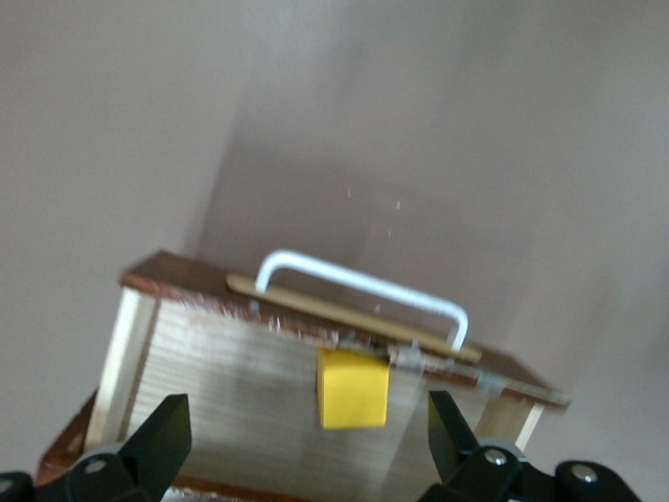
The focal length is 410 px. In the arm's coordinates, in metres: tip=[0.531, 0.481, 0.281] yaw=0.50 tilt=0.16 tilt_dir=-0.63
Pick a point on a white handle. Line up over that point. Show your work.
White handle: pixel (282, 258)
Spot straight below the gripper: (306, 240)
Gap right in the picture: about -0.017 m
Gap up in the picture: about 0.022 m, after correcting for the viewing angle (in raw pixels, the point is below the landing spot)
Picture right, in the arm's axes = (cos(yaw), sin(yaw)) = (cos(0.50), sin(0.50)) = (0.878, 0.479)
Picture up, in the arm's axes = (-sin(yaw), cos(yaw)) = (-0.479, 0.878)
Move = gap right * picture right + gap up * picture up = -0.017 * (0.878, 0.479) + 0.022 * (-0.479, 0.878) = (-0.025, 0.011) m
Goal = tip + move = (0.531, 0.481) + (-0.025, 0.011) = (0.506, 0.492) m
Distance to move = sqrt((-0.025)^2 + 0.011^2) = 0.027 m
Lined up already (within 0.02 m)? 0.027 >= 0.02, so no
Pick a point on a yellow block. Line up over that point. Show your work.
Yellow block: pixel (351, 379)
Spot straight below the gripper: (306, 240)
Gap right in the picture: about 0.030 m
Gap up in the picture: about -0.064 m
Picture right, in the arm's axes = (cos(yaw), sin(yaw)) = (cos(0.50), sin(0.50)) = (0.878, 0.479)
Picture up, in the arm's axes = (-sin(yaw), cos(yaw)) = (-0.479, 0.878)
Move = gap right * picture right + gap up * picture up = 0.030 * (0.878, 0.479) + (-0.064) * (-0.479, 0.878) = (0.057, -0.042) m
Goal = tip + move = (0.531, 0.481) + (0.057, -0.042) = (0.588, 0.439) m
Distance to move = sqrt(0.057^2 + (-0.042)^2) = 0.071 m
Lined up already (within 0.02 m)? 0.071 >= 0.02, so no
